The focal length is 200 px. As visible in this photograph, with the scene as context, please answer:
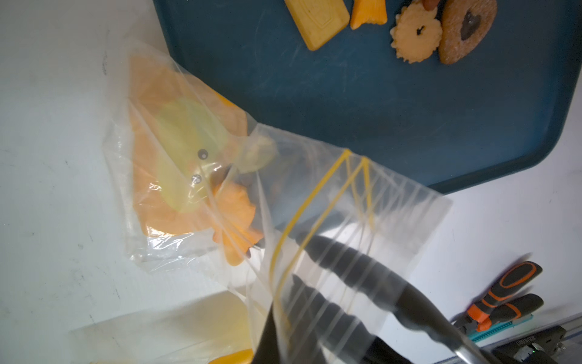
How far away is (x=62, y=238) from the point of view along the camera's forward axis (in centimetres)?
16.5

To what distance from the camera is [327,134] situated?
180 millimetres

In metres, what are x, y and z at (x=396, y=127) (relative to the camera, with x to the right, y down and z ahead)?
(0.101, -0.047, 0.192)

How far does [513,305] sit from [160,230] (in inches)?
20.34

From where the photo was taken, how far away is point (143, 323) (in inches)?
8.11

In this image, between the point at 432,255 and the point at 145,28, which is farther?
the point at 432,255

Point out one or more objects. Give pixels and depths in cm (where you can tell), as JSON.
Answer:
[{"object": "white table", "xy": [46, 157]}, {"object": "blue tray", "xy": [378, 94], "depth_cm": 17.8}]

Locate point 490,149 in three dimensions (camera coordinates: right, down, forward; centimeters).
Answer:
(22.1, -3.2, 22.4)

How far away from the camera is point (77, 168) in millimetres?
152

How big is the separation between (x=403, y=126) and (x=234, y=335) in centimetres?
28.0

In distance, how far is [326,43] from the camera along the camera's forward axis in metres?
0.158

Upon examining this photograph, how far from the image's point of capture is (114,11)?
130mm

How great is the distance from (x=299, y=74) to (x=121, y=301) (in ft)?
0.831

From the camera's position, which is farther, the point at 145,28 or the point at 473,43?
the point at 473,43

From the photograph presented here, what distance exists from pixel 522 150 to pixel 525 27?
0.121 m

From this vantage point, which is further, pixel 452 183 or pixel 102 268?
pixel 452 183

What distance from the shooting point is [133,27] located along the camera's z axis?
0.135 m

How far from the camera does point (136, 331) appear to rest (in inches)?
8.15
